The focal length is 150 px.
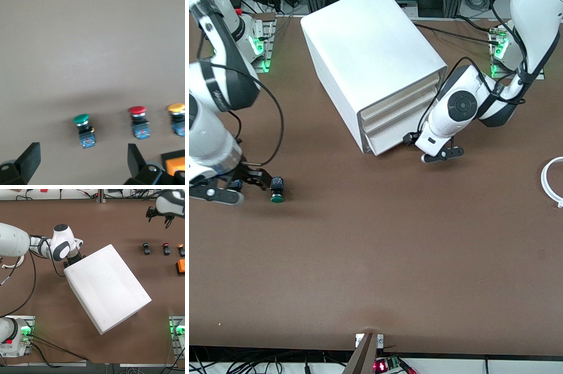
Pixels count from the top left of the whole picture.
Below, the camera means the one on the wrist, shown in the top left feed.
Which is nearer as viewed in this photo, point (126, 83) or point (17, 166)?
point (17, 166)

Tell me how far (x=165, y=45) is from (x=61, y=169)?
0.424m

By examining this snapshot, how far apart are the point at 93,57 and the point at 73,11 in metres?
0.119

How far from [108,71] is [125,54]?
0.198 feet

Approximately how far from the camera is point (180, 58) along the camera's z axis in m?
0.375

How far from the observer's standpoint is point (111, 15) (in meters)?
0.361

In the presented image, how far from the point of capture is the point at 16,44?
0.365 meters

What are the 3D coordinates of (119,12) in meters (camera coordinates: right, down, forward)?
(0.065, -0.196, 0.361)

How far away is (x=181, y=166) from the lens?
1.127 ft

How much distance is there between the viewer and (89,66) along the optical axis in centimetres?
37.4

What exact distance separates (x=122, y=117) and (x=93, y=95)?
3.74 inches

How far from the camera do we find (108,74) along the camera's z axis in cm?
37.7

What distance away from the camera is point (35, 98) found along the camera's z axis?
0.381m

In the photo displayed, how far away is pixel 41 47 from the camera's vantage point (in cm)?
36.7

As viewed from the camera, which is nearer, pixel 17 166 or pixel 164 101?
pixel 17 166

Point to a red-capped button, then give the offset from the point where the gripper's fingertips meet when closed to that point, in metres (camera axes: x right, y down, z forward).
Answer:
(138, 121), offset (0.122, 0.012, 0.205)

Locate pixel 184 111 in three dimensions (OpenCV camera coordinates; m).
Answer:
(0.230, 0.048, 0.364)

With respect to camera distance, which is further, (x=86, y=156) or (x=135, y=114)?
(x=86, y=156)
